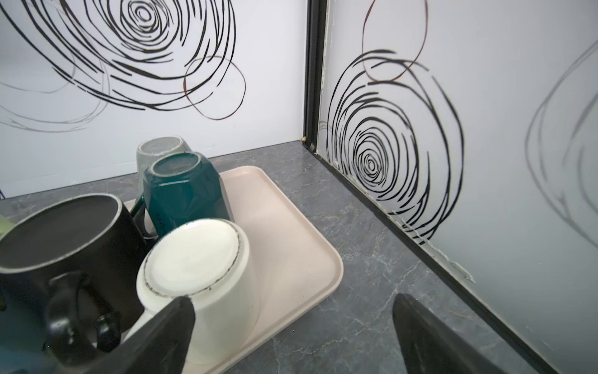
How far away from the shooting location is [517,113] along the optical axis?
0.196 meters

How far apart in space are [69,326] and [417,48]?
412 mm

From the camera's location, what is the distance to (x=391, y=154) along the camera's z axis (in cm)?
34.7

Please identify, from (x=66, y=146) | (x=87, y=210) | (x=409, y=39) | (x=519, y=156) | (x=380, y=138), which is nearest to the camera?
(x=87, y=210)

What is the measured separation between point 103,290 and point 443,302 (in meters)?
0.313

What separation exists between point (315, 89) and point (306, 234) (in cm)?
35.1

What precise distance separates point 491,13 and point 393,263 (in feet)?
0.834

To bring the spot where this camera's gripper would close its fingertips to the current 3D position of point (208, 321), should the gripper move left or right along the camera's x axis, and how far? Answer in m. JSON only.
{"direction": "left", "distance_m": 0.058}

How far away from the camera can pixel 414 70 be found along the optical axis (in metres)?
0.280

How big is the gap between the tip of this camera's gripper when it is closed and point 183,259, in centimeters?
10.2

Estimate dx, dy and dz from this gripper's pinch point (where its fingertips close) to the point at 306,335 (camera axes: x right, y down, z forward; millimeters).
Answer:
(12, 77, 97)

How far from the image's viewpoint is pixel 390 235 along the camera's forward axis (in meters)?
0.282

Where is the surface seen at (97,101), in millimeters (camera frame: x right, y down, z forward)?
(-352, -142, 376)

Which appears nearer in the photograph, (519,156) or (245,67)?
(519,156)

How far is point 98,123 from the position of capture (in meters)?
0.389

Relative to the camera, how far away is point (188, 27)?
376mm

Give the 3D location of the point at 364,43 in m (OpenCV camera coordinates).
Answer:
(0.120, -0.223, 0.349)

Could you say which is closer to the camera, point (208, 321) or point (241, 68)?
point (208, 321)

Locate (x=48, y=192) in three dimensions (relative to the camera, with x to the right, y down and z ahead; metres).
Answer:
(-0.431, 0.010, 0.367)

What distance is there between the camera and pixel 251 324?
0.616ft

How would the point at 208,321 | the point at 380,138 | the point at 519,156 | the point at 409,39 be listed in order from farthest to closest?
1. the point at 380,138
2. the point at 409,39
3. the point at 519,156
4. the point at 208,321

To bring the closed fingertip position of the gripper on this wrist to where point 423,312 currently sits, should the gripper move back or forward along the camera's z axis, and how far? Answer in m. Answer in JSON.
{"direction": "back", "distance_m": 0.017}

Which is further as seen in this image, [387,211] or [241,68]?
[241,68]

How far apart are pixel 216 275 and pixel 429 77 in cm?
31.5

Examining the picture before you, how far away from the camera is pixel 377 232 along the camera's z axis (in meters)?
0.286

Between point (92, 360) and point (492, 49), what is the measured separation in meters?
0.407

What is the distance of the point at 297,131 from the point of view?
555mm
